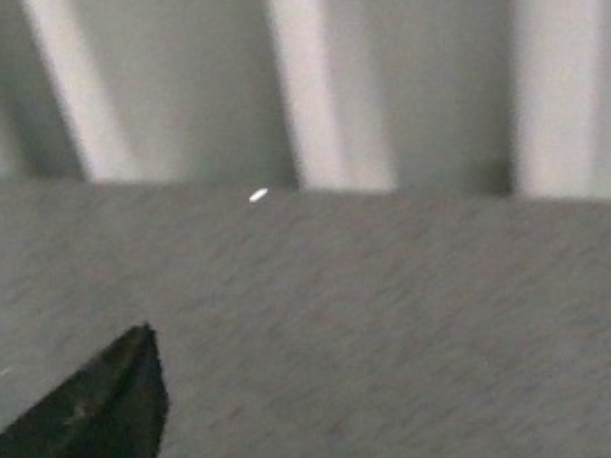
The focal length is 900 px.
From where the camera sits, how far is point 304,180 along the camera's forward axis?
0.522 m

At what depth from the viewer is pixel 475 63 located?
47.0cm

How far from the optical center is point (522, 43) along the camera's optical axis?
1.434 ft

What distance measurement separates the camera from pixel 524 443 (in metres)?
0.358

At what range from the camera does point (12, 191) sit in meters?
0.544

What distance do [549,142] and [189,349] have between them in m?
0.207

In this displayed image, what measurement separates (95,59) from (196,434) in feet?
0.664

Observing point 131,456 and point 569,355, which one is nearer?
point 131,456

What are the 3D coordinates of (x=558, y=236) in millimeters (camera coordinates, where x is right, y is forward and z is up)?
(127, 440, -4)

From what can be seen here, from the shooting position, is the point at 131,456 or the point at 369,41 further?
the point at 369,41

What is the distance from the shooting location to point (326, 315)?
42.9cm

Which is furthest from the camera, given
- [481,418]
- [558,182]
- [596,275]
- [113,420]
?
[558,182]

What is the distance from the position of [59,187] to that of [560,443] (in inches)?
12.82

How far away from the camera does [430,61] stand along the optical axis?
0.462 m

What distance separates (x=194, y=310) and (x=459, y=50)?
19.0 centimetres

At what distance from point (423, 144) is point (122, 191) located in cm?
17.4

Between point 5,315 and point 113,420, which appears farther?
point 5,315

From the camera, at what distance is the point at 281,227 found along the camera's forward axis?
0.481 m

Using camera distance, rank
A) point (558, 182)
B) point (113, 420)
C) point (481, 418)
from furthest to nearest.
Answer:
point (558, 182) > point (481, 418) > point (113, 420)

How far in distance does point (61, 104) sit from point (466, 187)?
9.79 inches

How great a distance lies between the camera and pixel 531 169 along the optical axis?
1.556 ft

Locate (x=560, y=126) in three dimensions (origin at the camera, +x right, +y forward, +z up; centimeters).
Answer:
(13.0, 44.2, 5.2)

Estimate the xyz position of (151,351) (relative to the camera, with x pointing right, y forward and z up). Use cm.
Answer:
(-1.6, 10.1, -1.3)
